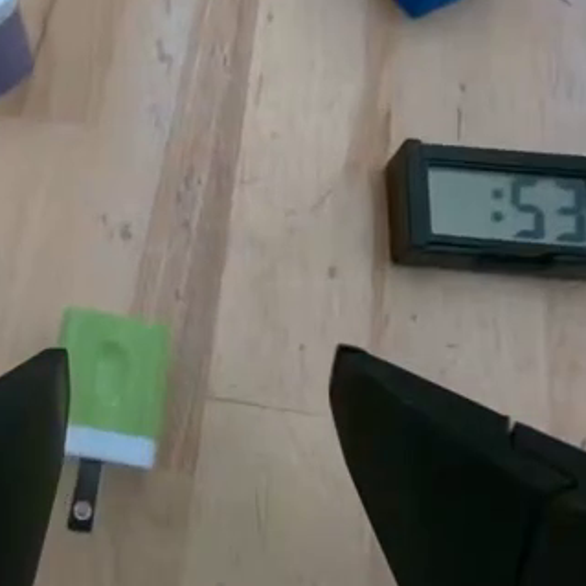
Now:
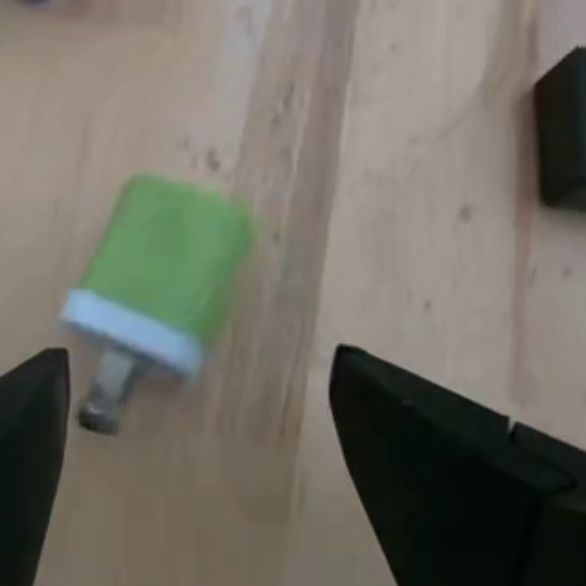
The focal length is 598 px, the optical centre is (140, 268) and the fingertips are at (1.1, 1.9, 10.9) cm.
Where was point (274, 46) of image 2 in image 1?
[178, 136]
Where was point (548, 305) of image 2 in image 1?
[399, 345]
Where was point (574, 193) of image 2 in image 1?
[412, 255]
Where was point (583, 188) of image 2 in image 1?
[417, 251]
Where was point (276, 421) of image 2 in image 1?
[178, 449]
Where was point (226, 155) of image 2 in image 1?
[138, 227]
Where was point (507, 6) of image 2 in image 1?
[366, 101]
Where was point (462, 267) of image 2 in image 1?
[329, 315]
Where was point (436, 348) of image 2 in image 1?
[309, 383]
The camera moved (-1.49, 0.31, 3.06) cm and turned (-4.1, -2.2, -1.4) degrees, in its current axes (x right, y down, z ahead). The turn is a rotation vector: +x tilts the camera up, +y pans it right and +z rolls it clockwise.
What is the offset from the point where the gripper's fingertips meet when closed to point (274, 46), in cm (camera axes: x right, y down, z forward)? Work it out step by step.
Same point in image 1: (178, 136)
Lens distortion: small
With the camera's turn undone = (178, 136) rotated by (4.1, 2.2, 1.4) degrees = (206, 91)
Disparity in x = 206 - 274 = -68 px
Pixels from centre = 206 - 140 = 66 px
Depth = (focal length × move right - pixels from centre × move ahead) / disparity = (598 × (-1.49) - 66 × 3.06) / (-68) = (-891.02 - 201.96) / (-68) = -1092.98 / (-68) = 16.1 cm
Right of the camera = (x - centre x) × depth / focal length = (274 - 140) × 16.1 / 598 = 3.6 cm
Down from the camera = (y - centre y) × depth / focal length = (46 - 268) × 16.1 / 598 = -6.0 cm
From the fingertips = (right, down, depth) - fingertips = (3.6, -6.0, 16.1) - (1.1, 1.9, 10.9) = (2.5, -7.9, 5.2) cm
Would closing now pinch that exact spot? no
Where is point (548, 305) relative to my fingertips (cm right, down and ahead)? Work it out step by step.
Same point in image 1: (399, 345)
Lens distortion: small
With the camera's turn undone = (399, 345) rotated by (4.1, 2.2, 1.4) degrees = (423, 309)
Disparity in x = 423 - 548 = -125 px
Pixels from centre = 423 - 140 = 283 px
Depth = (focal length × move right - pixels from centre × move ahead) / disparity = (598 × (-1.49) - 283 × 3.06) / (-125) = (-891.02 - 865.98) / (-125) = -1757 / (-125) = 14.1 cm
Right of the camera = (x - centre x) × depth / focal length = (548 - 140) × 14.1 / 598 = 9.6 cm
Down from the camera = (y - centre y) × depth / focal length = (305 - 268) × 14.1 / 598 = 0.9 cm
From the fingertips = (right, down, depth) - fingertips = (9.6, 0.9, 14.1) - (1.1, 1.9, 10.9) = (8.5, -1.0, 3.2) cm
Would closing now pinch that exact spot? no
